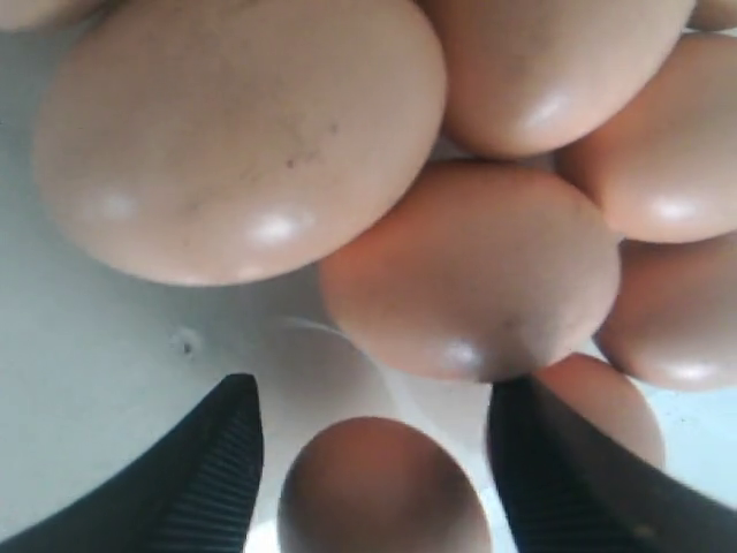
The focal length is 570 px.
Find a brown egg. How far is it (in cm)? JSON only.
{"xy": [223, 138], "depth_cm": 6.4}
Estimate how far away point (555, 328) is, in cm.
9.8
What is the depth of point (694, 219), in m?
0.108
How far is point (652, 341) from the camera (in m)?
0.126
